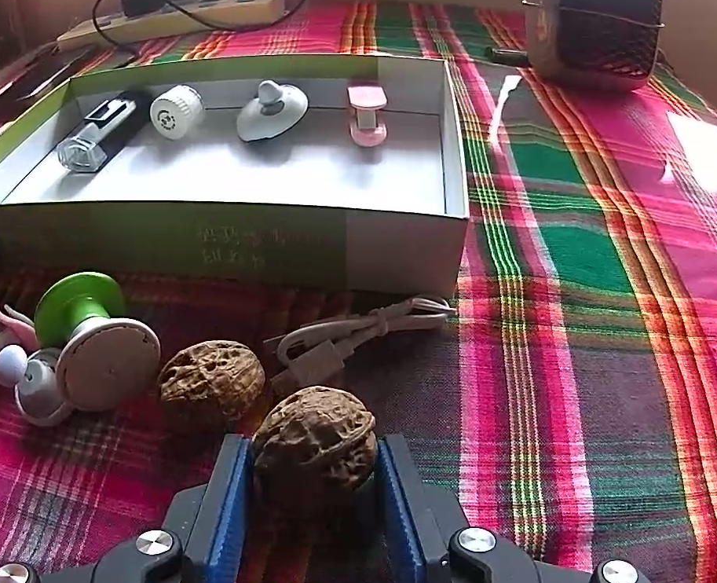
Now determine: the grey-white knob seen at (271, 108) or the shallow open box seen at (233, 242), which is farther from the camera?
the grey-white knob

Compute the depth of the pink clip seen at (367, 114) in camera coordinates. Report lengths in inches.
8.8in

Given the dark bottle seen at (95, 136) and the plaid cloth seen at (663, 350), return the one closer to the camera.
the plaid cloth

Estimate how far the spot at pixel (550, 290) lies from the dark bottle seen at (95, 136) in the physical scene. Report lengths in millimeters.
235mm

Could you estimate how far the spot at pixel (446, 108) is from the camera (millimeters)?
229mm

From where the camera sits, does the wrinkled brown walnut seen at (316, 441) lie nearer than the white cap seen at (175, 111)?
yes

